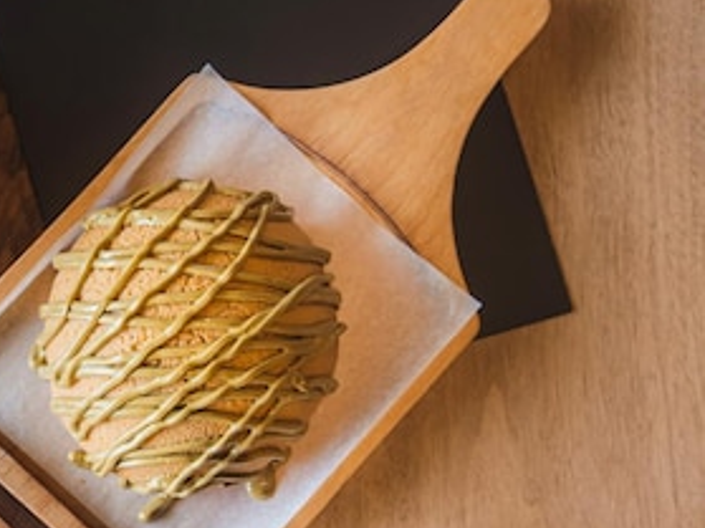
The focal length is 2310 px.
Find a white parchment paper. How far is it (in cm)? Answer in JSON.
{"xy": [339, 428], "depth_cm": 93.3}
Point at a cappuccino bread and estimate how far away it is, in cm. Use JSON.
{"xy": [188, 339], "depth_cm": 87.7}
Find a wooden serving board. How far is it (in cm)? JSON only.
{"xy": [410, 226], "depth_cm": 93.1}
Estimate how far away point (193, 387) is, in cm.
87.3
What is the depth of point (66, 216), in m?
0.938
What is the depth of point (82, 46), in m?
0.976
